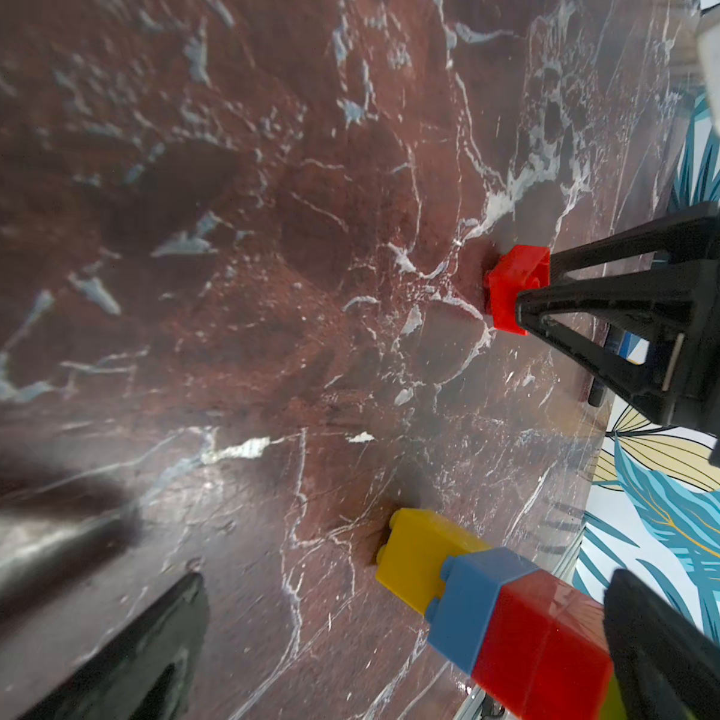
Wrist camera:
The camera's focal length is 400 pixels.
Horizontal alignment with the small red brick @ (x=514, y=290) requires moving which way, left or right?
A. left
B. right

B

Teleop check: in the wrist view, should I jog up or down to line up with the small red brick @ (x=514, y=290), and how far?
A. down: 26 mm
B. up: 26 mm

B

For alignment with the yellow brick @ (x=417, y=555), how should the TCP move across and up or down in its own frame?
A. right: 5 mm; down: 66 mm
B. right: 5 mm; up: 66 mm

A

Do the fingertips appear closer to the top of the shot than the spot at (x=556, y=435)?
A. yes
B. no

B

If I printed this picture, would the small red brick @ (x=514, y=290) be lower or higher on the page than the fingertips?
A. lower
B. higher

B

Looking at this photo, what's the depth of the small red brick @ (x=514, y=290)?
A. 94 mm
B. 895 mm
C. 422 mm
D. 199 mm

D

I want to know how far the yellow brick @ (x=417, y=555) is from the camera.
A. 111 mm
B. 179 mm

B

